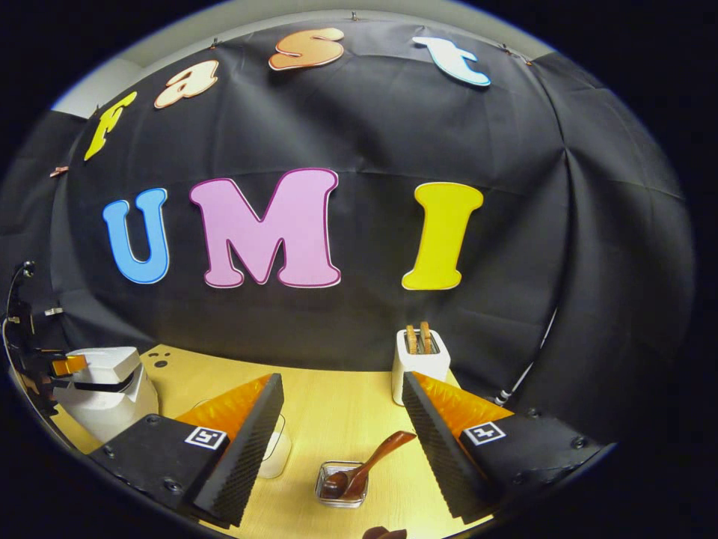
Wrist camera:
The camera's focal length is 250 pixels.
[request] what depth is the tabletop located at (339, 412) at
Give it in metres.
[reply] 0.478 metres
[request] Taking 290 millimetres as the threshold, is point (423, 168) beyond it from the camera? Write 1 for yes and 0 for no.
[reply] 1
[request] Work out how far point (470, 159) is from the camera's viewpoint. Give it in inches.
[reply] 18.2 inches
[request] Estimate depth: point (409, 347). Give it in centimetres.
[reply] 54.2 centimetres
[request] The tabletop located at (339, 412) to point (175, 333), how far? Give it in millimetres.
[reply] 609 millimetres
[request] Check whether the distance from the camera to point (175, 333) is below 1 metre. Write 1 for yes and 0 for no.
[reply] 1
